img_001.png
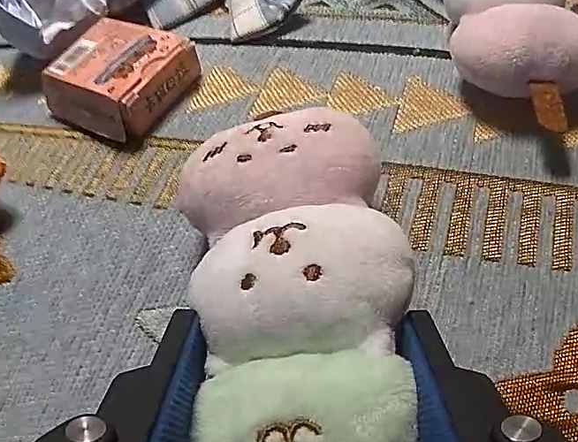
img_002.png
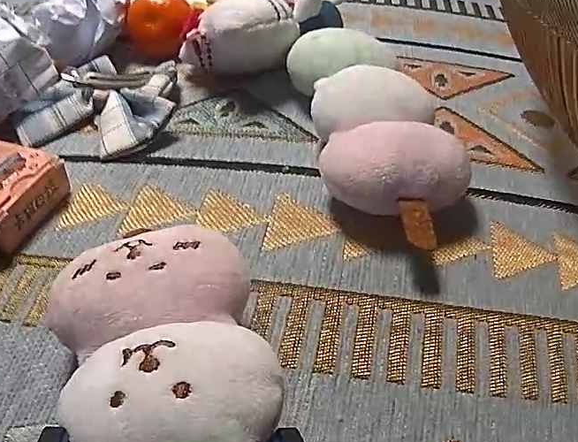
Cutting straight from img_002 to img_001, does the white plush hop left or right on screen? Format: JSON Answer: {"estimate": "right"}
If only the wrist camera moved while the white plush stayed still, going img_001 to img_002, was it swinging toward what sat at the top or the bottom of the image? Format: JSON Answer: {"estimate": "the top"}
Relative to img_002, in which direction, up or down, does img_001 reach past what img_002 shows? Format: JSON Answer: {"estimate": "down"}
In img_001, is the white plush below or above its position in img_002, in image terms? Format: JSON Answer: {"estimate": "above"}
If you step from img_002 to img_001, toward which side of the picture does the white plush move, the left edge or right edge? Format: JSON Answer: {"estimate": "right edge"}
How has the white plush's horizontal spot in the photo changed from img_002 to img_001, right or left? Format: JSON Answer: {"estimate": "right"}
